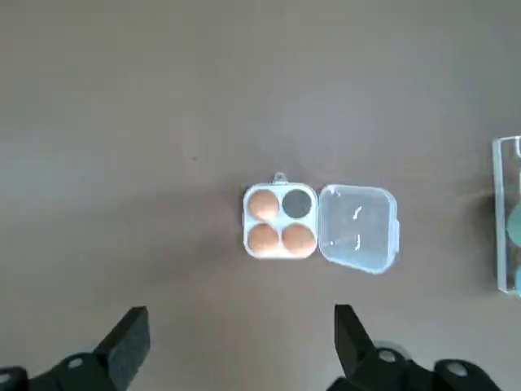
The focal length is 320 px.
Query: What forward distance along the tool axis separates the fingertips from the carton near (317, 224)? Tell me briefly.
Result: Approx. 11 inches.
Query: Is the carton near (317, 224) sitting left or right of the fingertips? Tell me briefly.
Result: Right for the carton near (317, 224).
